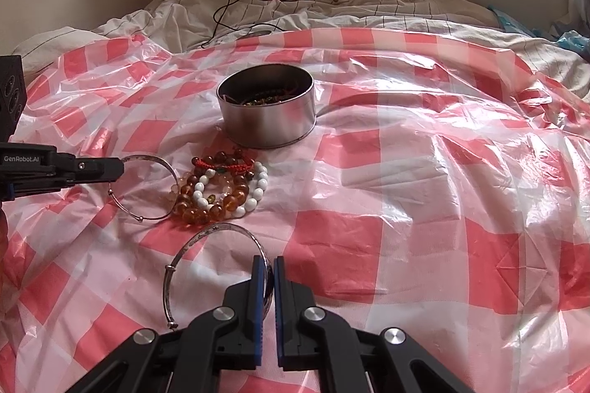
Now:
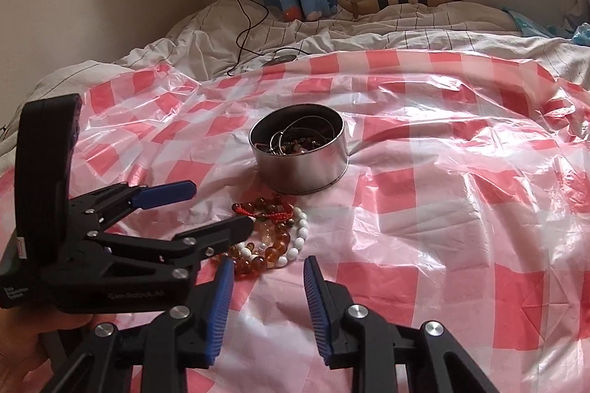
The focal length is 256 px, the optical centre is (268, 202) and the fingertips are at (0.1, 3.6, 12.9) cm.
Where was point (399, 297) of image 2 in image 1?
[362, 247]
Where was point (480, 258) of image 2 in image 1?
[448, 211]
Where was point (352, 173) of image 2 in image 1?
[317, 133]
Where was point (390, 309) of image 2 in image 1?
[353, 259]
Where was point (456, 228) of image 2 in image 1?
[422, 182]
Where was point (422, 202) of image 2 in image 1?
[387, 158]
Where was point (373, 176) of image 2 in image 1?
[338, 136]
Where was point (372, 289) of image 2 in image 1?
[332, 236]
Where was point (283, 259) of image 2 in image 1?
[241, 209]
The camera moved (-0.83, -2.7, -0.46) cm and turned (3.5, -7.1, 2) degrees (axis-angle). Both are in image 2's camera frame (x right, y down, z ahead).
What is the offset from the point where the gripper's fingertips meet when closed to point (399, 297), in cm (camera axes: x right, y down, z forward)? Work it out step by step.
In image 1: (362, 247)
Lens distortion: too large to triangulate
Depth by eye ≈ 13.8 cm
Right of the camera ≈ 8.2 cm
Down from the camera ≈ 6.0 cm
Offset = (right, down, depth) − fingertips = (8.2, 6.0, 13.8) − (0.1, 3.6, 12.9) = (8.1, 2.4, 0.9) cm
Between the fingers? no
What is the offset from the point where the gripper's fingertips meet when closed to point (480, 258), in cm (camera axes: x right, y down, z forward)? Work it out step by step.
In image 1: (448, 211)
Lens distortion: too large to triangulate
Depth by eye ≈ 12.1 cm
Right of the camera ≈ 13.8 cm
Down from the camera ≈ 3.6 cm
Offset = (right, down, depth) − fingertips = (13.8, 3.6, 12.1) − (0.1, 3.6, 12.9) = (13.7, 0.0, -0.8) cm
Between the fingers? no
